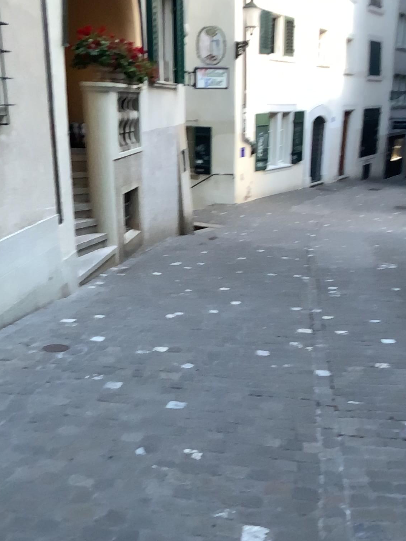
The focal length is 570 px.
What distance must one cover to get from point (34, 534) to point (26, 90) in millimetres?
3796

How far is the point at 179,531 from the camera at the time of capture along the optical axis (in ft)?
6.67

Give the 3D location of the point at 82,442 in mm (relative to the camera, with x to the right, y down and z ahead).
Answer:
(-561, 804, 2659)

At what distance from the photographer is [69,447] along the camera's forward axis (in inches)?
102

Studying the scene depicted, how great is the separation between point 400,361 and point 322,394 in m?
0.88

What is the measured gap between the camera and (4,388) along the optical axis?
3.26 meters

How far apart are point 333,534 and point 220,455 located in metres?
0.68

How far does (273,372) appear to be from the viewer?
12.3 feet

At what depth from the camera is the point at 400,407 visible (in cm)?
320

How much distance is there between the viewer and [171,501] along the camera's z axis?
7.27 ft

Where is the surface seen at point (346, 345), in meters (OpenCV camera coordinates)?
(1.10, 0.58, 4.35)

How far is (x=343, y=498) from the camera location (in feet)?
7.52

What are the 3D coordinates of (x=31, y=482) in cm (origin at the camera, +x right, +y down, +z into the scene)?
(-69, 86, 230)

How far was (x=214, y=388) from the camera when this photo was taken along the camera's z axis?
3433mm

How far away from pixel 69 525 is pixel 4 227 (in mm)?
2791

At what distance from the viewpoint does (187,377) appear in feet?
11.8
